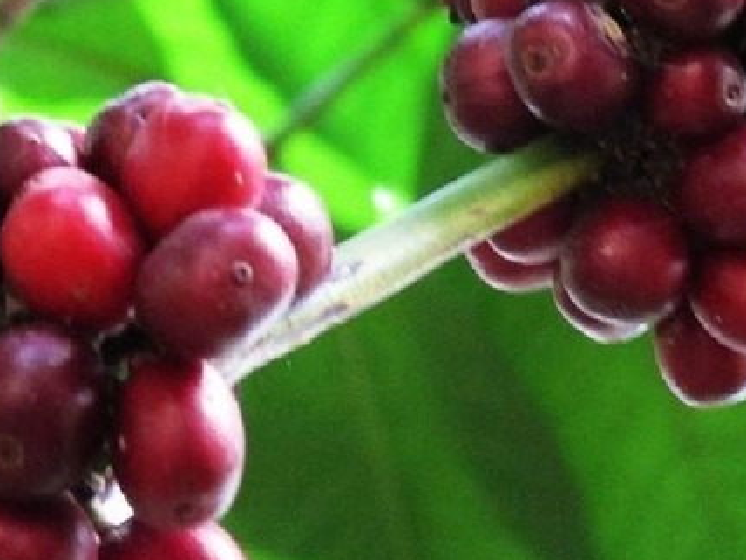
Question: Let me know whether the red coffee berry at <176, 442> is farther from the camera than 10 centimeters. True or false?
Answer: True.

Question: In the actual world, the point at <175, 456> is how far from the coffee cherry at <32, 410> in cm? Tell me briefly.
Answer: That's roughly 1.1 centimeters.

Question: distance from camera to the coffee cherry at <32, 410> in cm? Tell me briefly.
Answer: 22.9 centimeters or so.

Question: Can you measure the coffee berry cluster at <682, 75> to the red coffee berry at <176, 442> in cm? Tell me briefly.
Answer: Around 5.3 centimeters.

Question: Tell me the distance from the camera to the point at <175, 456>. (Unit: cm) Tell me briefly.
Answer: 23.2 centimeters or so.

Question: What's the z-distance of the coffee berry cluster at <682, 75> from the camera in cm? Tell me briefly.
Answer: Around 25.7 centimeters.

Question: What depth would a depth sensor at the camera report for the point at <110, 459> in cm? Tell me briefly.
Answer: It's roughly 23.9 centimeters from the lens.

